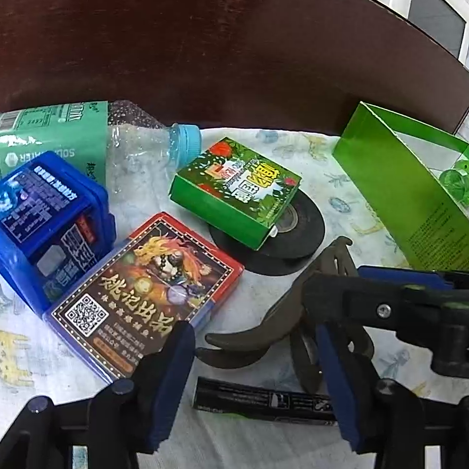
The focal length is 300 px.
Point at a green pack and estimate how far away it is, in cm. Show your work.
Position in the image: (235, 186)
Edges: (187, 163), (281, 216)
Apparent size = sqrt((281 - 187)^2 + (216 - 163)^2) = 108 px
Real size ≈ 5.9 cm
Depth = focal length * real size / apparent size = 300 * 5.9 / 108 = 16.4 cm
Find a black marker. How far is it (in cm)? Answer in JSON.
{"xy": [260, 401], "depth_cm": 11.7}
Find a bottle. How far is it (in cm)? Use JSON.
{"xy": [78, 147], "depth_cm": 12.8}
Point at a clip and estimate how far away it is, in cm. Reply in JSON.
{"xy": [255, 342], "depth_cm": 11.7}
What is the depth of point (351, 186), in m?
0.274
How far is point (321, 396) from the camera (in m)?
0.125
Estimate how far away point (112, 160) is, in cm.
14.7
